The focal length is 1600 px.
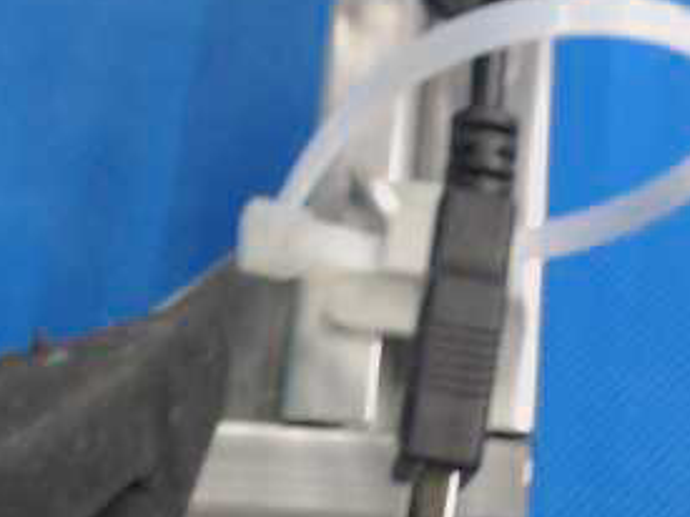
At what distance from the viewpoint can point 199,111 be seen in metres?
0.236

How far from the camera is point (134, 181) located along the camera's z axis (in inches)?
9.09

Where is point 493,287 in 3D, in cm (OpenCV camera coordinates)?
(1.4, 0.3, 15.0)

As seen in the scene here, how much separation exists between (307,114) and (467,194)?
8.4cm

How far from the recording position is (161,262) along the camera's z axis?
0.225 m

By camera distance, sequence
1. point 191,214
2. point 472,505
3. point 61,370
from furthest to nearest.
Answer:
point 191,214 > point 472,505 > point 61,370

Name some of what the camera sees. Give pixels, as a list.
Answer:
- wire [455, 347]

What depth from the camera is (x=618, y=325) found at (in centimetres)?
21.8

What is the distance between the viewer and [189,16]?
243 mm

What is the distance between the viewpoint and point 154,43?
24.1 cm

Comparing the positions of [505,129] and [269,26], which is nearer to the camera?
[505,129]

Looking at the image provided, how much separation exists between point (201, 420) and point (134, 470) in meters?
0.023

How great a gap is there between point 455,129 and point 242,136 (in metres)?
0.080

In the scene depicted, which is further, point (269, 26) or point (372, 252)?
point (269, 26)

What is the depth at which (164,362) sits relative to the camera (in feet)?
0.443

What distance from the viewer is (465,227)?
152 millimetres

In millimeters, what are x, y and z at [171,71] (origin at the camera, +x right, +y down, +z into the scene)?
(-25, -28, 239)
